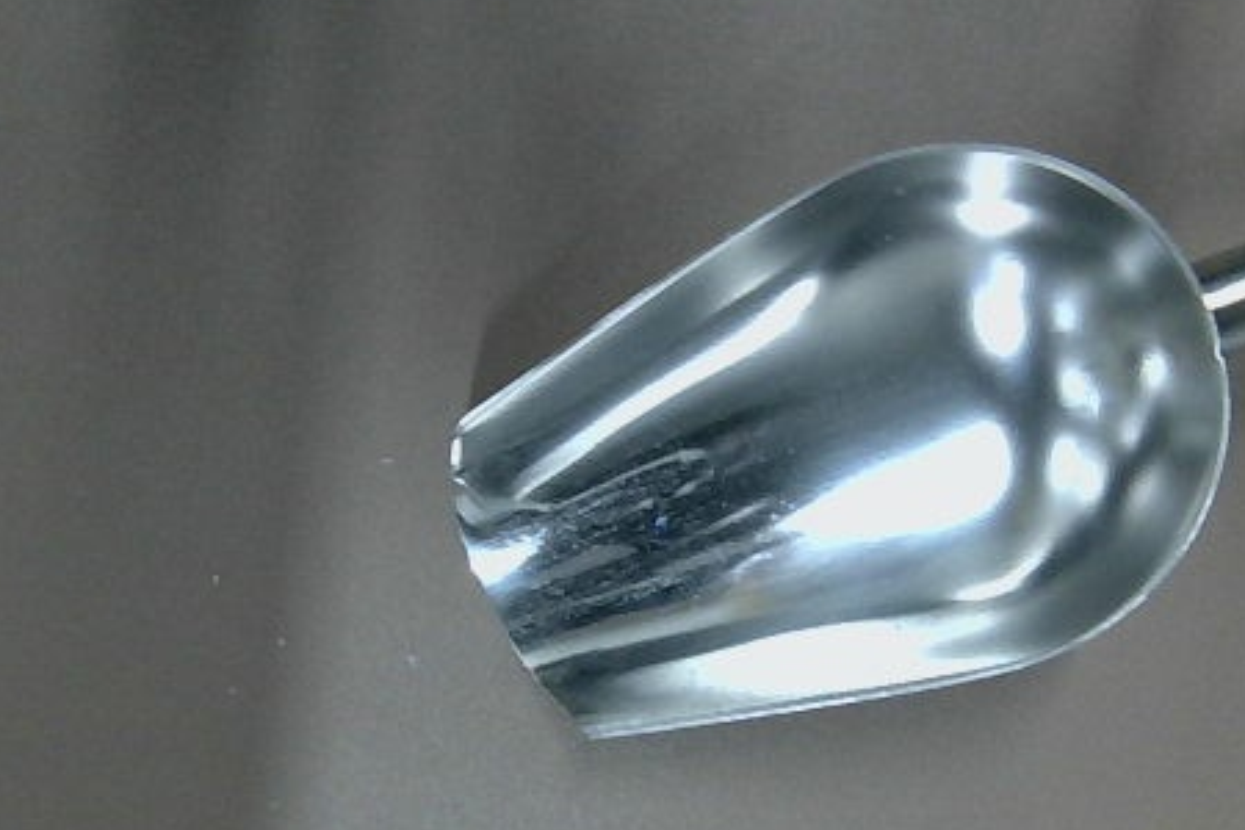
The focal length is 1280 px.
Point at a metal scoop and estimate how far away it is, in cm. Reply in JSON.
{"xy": [897, 444], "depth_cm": 24.5}
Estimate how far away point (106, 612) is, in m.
0.266
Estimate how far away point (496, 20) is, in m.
0.249
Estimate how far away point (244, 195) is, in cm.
25.2
